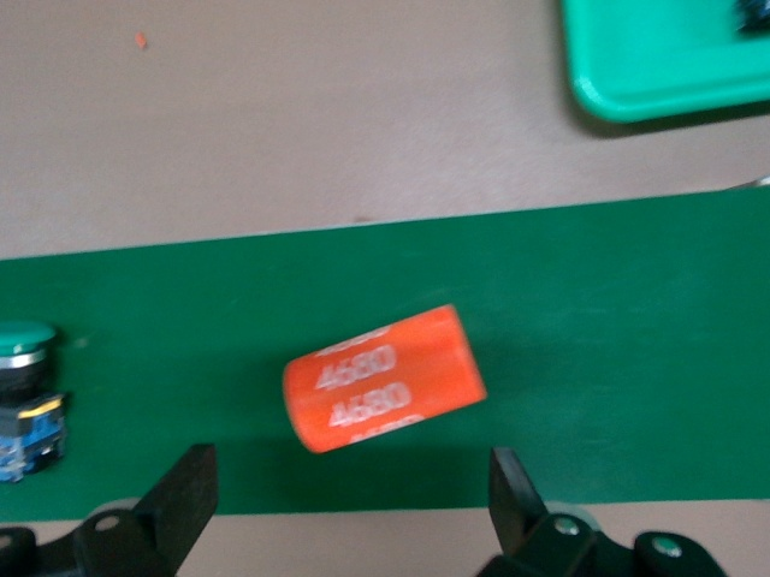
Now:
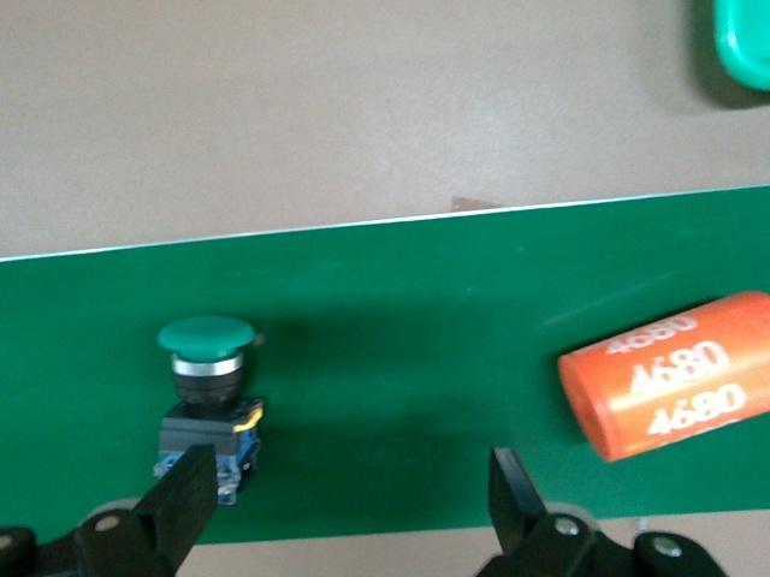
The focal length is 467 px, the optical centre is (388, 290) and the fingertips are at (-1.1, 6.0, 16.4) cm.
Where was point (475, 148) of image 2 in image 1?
[371, 173]
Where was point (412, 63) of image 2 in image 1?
[320, 100]
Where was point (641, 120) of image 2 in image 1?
[521, 148]
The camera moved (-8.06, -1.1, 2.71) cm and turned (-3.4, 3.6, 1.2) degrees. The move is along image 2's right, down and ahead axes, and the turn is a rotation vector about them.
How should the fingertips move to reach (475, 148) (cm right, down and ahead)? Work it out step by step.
Match in image 1: (371, 173)
Lens distortion: small
With the camera's turn undone = (371, 173) rotated by (3.4, -3.6, -1.2) degrees = (338, 143)
Shift in x = 338 - 475 = -137 px
Pixels from centre = 338 - 388 = -50 px
Depth = (focal length * move right - pixels from centre * move ahead) / shift = (467 * (-8.06) - (-50) * 2.71) / (-137) = (-3764.02 - (-135.5)) / (-137) = -3628.52 / (-137) = 26.5 cm
Right of the camera = (x - centre x) * depth / focal length = (475 - 388) * 26.5 / 467 = 4.9 cm
Down from the camera = (y - centre y) * depth / focal length = (148 - 290) * 26.5 / 467 = -8.1 cm
From the fingertips = (right, down, depth) - fingertips = (4.9, -8.1, 26.5) - (-1.1, 6.0, 16.4) = (6.0, -14.1, 10.1) cm
Between the fingers? no
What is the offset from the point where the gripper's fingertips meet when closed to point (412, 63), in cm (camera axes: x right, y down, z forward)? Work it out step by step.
Match in image 1: (320, 100)
Lens distortion: small
With the camera's turn undone = (320, 100) rotated by (3.4, -3.6, -1.2) degrees = (283, 66)
Shift in x = 283 - 412 = -129 px
Pixels from centre = 283 - 388 = -105 px
Depth = (focal length * move right - pixels from centre * move ahead) / shift = (467 * (-8.06) - (-105) * 2.71) / (-129) = (-3764.02 - (-284.55)) / (-129) = -3479.47 / (-129) = 27.0 cm
Right of the camera ~ 1.4 cm
Down from the camera ~ -13.3 cm
From the fingertips = (right, down, depth) - fingertips = (1.4, -13.3, 27.0) - (-1.1, 6.0, 16.4) = (2.5, -19.3, 10.6) cm
Between the fingers? no
